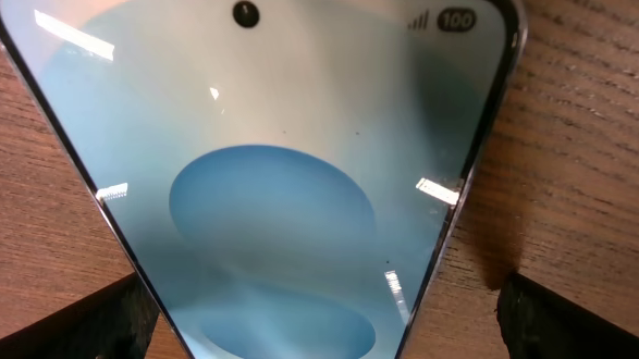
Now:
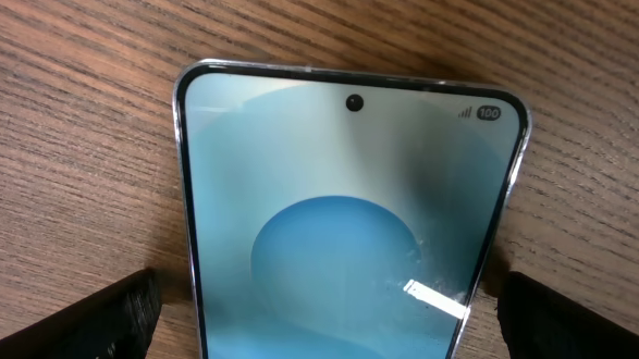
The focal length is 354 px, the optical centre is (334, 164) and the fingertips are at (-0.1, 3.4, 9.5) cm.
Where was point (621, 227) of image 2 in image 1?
out of view
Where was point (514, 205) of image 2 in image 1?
[530, 140]
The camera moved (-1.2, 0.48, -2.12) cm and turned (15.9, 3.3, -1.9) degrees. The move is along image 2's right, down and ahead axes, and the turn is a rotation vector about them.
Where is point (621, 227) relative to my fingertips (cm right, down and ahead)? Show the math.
Match in image 1: out of view, so can't triangulate
Estimated depth ≈ 9.1 cm
Right of the camera = (x - centre x) × depth / focal length = (621 - 334) × 9.1 / 354 = 7.4 cm
Down from the camera = (y - centre y) × depth / focal length = (227 - 164) × 9.1 / 354 = 1.6 cm
From the fingertips = (right, down, depth) - fingertips = (7.4, 1.6, 9.1) - (-0.1, 3.4, 9.5) = (7.5, -1.8, -0.4) cm
Between the fingers? no
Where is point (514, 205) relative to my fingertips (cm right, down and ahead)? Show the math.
Match in image 1: (530, 140)
Lens distortion: small
Corrected for the turn = (530, 140) rotated by (-15.9, -3.3, 1.9) degrees = (507, 245)
Shift in y = 245 - 205 = 40 px
Pixels from centre = 245 - 164 = 81 px
Depth = (focal length × move down - pixels from centre × move ahead) / shift = (354 × 0.48 - 81 × (-2.12)) / 40 = (169.92 - (-171.72)) / 40 = 341.64 / 40 = 8.5 cm
Right of the camera = (x - centre x) × depth / focal length = (514 - 334) × 8.5 / 354 = 4.3 cm
Down from the camera = (y - centre y) × depth / focal length = (205 - 164) × 8.5 / 354 = 1.0 cm
From the fingertips = (right, down, depth) - fingertips = (4.3, 1.0, 8.5) - (-0.1, 3.4, 9.5) = (4.4, -2.4, -1.0) cm
Between the fingers? no
